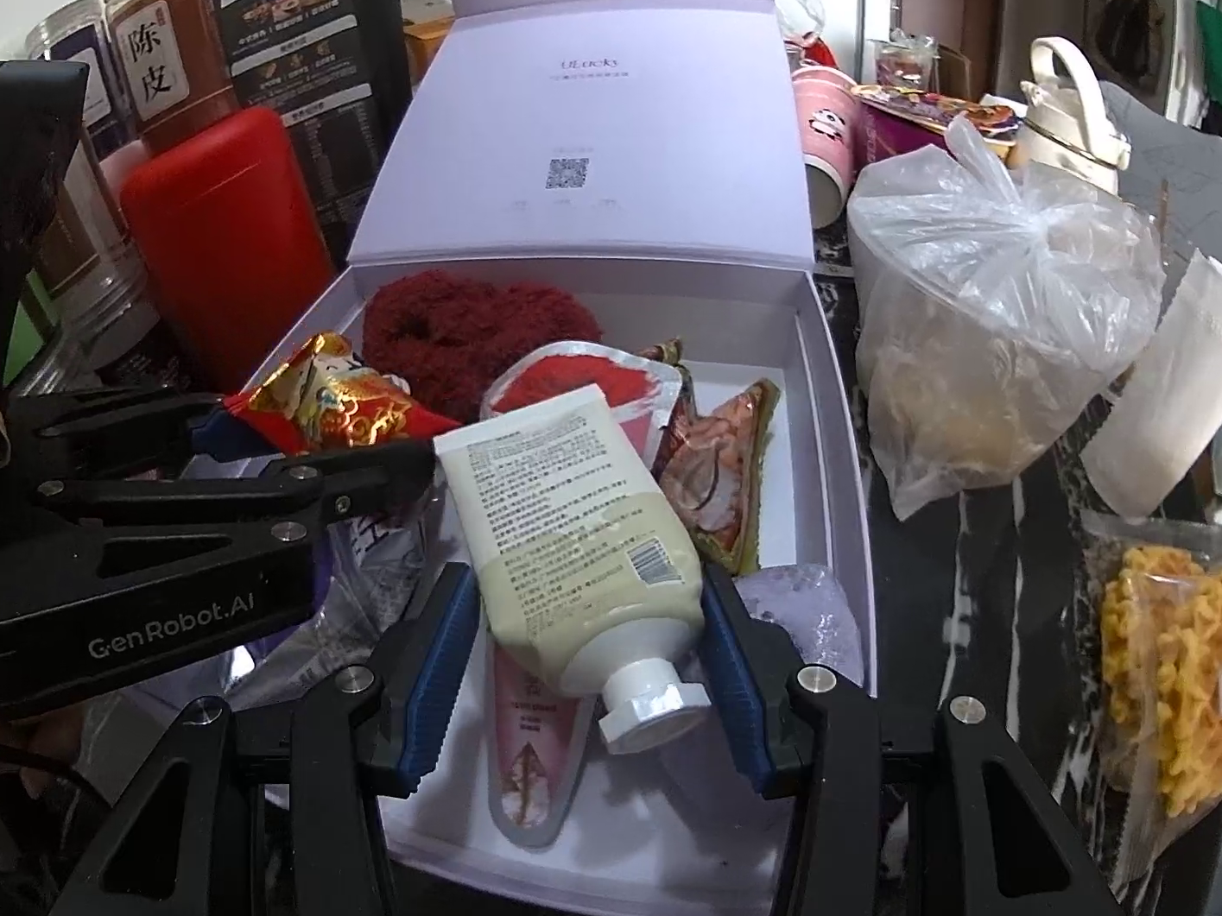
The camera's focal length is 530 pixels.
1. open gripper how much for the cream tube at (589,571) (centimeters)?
4.7 centimeters
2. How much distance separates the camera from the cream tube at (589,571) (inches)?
4.3 inches
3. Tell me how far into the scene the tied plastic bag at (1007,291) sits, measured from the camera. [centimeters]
13.0 centimeters
